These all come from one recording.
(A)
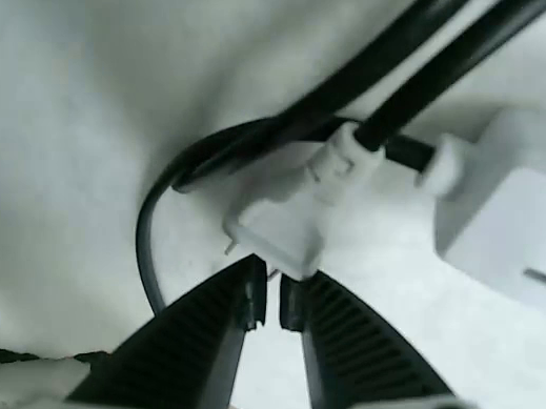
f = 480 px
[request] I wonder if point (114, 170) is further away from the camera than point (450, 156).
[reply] Yes.
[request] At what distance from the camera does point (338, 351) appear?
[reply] 9.4 cm.
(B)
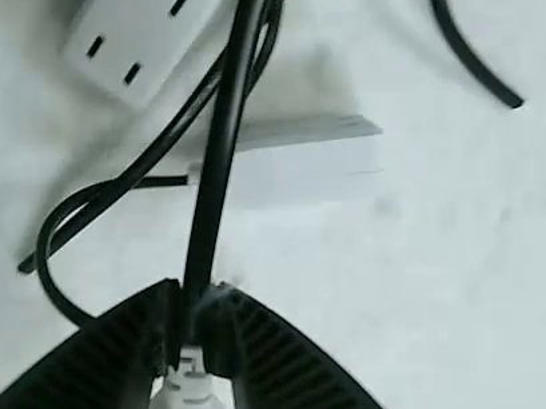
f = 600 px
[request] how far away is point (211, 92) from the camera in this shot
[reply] 17.4 cm.
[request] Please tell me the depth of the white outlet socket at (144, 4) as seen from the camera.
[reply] 16.8 cm.
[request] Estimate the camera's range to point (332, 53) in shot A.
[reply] 8.7 cm.
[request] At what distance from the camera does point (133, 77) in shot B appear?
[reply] 17.7 cm.
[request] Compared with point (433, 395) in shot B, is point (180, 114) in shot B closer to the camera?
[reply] Yes.
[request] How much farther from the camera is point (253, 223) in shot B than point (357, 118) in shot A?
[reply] 10.8 cm.
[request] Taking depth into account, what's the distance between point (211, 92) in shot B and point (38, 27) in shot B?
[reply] 5.5 cm.
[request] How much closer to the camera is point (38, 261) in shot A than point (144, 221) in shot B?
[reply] 4.3 cm.
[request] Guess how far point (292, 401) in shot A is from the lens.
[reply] 17.9 cm.
